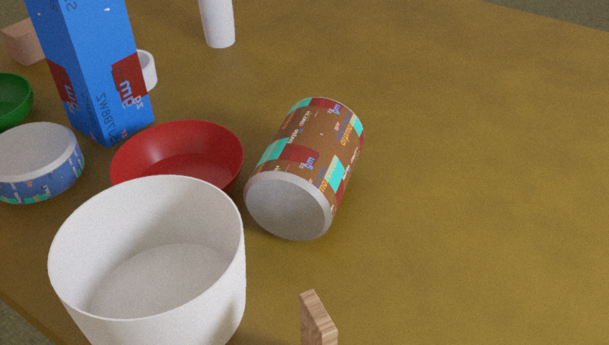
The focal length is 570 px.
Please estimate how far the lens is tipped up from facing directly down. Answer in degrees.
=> roughly 48 deg
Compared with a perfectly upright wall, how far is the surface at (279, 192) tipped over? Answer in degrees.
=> roughly 0 deg
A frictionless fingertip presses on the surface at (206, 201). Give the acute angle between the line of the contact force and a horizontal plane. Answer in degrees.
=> roughly 3 deg
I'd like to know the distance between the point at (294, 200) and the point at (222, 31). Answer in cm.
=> roughly 34.0 cm
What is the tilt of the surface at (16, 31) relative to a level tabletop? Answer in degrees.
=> roughly 0 deg
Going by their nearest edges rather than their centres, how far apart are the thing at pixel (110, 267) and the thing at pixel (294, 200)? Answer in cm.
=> roughly 2.8 cm
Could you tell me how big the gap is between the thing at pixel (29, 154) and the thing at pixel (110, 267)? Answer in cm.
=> roughly 10.7 cm
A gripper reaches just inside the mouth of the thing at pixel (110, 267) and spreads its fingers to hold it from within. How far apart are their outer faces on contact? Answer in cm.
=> roughly 12.4 cm
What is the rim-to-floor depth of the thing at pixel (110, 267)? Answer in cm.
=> roughly 7.0 cm
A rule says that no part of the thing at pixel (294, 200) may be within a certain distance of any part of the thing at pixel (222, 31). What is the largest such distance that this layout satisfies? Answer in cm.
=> roughly 22.6 cm
